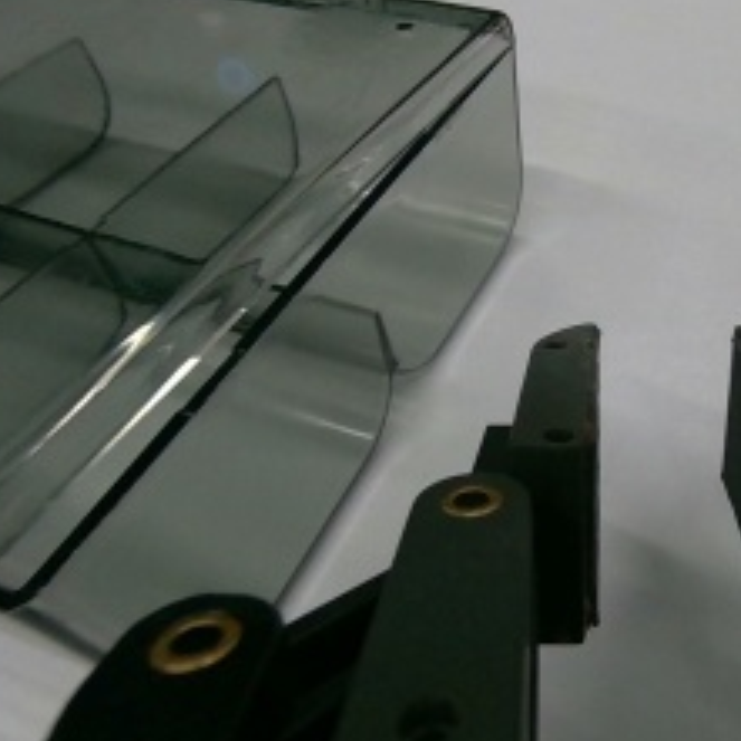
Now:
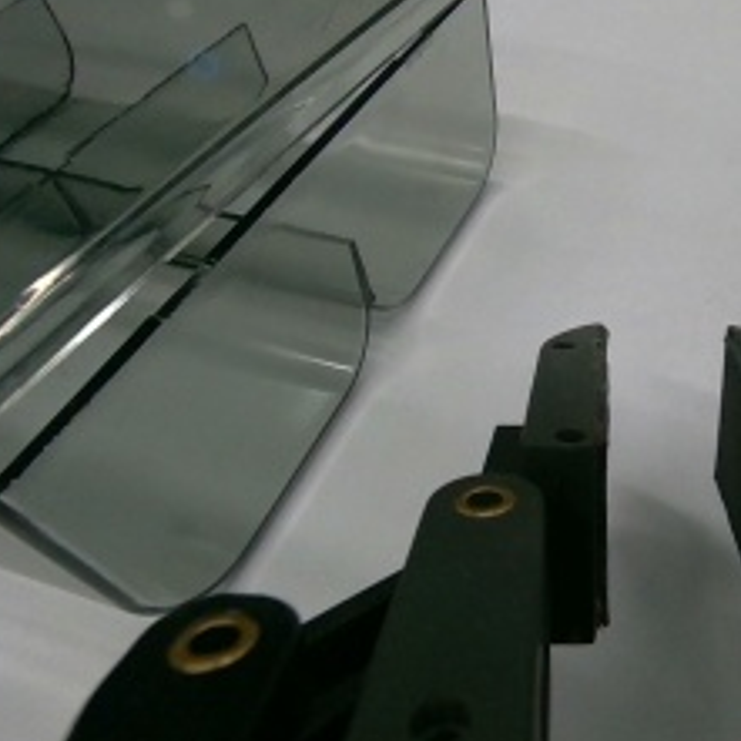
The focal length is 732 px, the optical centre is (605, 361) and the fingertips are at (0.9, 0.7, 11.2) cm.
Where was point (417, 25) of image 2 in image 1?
[449, 96]
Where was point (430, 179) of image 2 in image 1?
[457, 236]
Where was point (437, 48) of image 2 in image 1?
[467, 117]
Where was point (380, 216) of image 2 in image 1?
[409, 274]
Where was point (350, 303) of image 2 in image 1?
[374, 368]
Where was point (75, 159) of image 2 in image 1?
[111, 218]
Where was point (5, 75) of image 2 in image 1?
[41, 115]
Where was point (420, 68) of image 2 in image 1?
[451, 137]
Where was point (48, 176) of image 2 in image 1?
[85, 233]
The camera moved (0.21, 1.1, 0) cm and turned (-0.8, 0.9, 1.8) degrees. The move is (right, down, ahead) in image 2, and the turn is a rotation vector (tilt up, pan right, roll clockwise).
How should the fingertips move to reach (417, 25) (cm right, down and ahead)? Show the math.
Match in image 1: (449, 96)
Lens distortion: small
Without the rotation = (449, 96) rotated by (0.8, -0.9, -1.8) degrees = (428, 89)
Disparity in y = 89 - 25 = 64 px
Pixels from centre = 89 - 361 = -272 px
Depth = (focal length * move down - pixels from centre * move ahead) / disparity = (732 * 1.1 - (-272) * 0) / 64 = (805.2 - 0) / 64 = 805.2 / 64 = 12.6 cm
Right of the camera = (x - centre x) * depth / focal length = (417 - 605) * 12.6 / 732 = -3.2 cm
Down from the camera = (y - centre y) * depth / focal length = (25 - 361) * 12.6 / 732 = -5.8 cm
Offset = (right, down, depth) - fingertips = (-3.2, -5.8, 12.6) - (0.9, 0.7, 11.2) = (-4.1, -6.5, 1.4) cm
If I closed now, would that point be between the fingertips? no
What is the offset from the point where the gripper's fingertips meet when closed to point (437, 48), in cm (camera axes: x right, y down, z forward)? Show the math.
Match in image 1: (467, 117)
Lens distortion: small
Without the rotation = (467, 117) rotated by (0.8, -0.9, -1.8) degrees = (447, 109)
Disparity in y = 109 - 48 = 61 px
Pixels from centre = 109 - 361 = -252 px
Depth = (focal length * move down - pixels from centre * move ahead) / disparity = (732 * 1.1 - (-252) * 0) / 61 = (805.2 - 0) / 61 = 805.2 / 61 = 13.2 cm
Right of the camera = (x - centre x) * depth / focal length = (437 - 605) * 13.2 / 732 = -3.0 cm
Down from the camera = (y - centre y) * depth / focal length = (48 - 361) * 13.2 / 732 = -5.6 cm
Offset = (right, down, depth) - fingertips = (-3.0, -5.6, 13.2) - (0.9, 0.7, 11.2) = (-3.9, -6.3, 2.0) cm
If I closed now, would that point be between the fingertips? no
